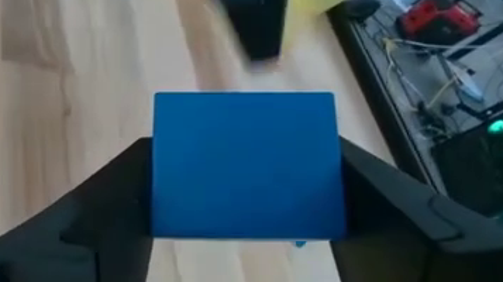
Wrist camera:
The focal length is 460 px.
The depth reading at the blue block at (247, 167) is 8.8 cm.
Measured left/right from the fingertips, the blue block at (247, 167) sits 0.1 cm to the right.
